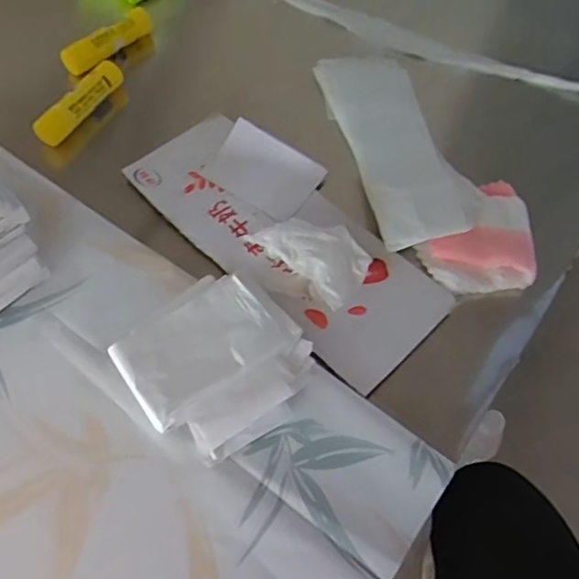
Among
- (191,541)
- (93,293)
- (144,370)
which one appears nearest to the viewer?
(191,541)

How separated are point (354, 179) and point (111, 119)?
283 millimetres

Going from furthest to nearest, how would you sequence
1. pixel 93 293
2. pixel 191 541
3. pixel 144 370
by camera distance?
pixel 93 293 > pixel 144 370 > pixel 191 541

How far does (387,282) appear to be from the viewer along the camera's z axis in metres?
0.539

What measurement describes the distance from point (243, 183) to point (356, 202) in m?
0.121

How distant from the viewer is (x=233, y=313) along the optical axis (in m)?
0.494

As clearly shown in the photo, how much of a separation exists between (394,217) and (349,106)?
167mm

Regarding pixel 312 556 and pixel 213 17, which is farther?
pixel 213 17

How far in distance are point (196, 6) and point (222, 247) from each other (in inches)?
18.48

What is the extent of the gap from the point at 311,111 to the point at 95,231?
30.0 cm

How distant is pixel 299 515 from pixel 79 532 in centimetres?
15.9

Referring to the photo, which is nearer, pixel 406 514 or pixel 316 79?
pixel 406 514

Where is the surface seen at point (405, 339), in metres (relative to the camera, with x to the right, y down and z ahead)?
(0.103, 0.044, 0.514)

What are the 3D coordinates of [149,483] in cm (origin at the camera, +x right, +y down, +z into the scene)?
(-10.5, 14.5, 43.4)

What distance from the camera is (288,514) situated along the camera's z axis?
16.99 inches

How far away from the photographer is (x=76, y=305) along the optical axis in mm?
505

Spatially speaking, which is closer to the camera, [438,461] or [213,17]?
[438,461]

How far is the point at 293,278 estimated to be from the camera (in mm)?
539

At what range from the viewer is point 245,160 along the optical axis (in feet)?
1.983

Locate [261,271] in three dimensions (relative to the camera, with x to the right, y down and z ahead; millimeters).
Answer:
(-26, -17, 543)

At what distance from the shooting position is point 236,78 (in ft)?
2.640

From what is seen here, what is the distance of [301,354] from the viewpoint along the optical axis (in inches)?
19.15

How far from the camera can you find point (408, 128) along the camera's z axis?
0.632 meters
